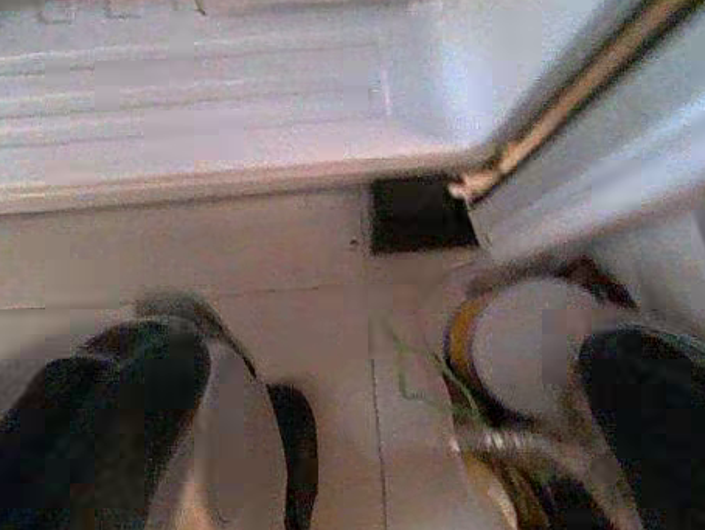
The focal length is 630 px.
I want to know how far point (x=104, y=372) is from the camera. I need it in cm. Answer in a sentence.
The camera is separated from point (x=104, y=372) by 7.3 cm.
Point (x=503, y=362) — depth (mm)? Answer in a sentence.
The depth of point (x=503, y=362) is 368 mm.
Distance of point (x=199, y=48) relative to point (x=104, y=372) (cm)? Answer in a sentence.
Taking depth into account, point (x=104, y=372) and point (x=199, y=48) are 42.0 cm apart.
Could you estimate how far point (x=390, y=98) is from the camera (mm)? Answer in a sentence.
Point (x=390, y=98) has a depth from the camera of 453 mm.
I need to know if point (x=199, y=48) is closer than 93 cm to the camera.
yes
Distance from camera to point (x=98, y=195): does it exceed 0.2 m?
yes
